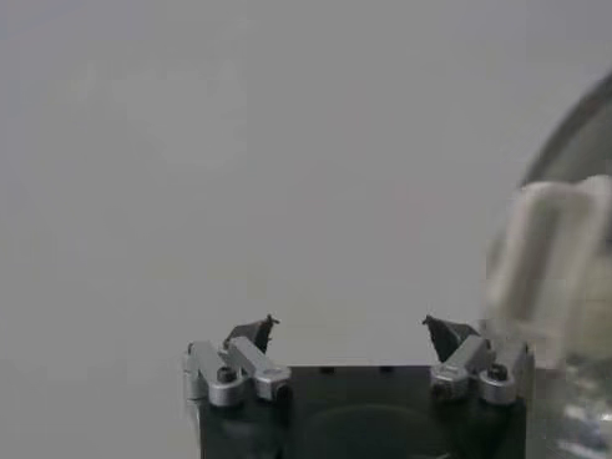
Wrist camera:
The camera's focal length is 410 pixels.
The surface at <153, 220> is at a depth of 559 millimeters.
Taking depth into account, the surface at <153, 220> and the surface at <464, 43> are 511 millimeters apart.
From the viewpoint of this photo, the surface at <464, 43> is 598 millimeters away.
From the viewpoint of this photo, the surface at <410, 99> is 592 millimeters away.
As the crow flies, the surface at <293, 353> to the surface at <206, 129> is 328 millimeters.
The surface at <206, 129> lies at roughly 572 millimeters from the camera.
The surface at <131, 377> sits 538 millimeters from the camera.
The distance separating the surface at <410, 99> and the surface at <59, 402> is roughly 619 millimeters.
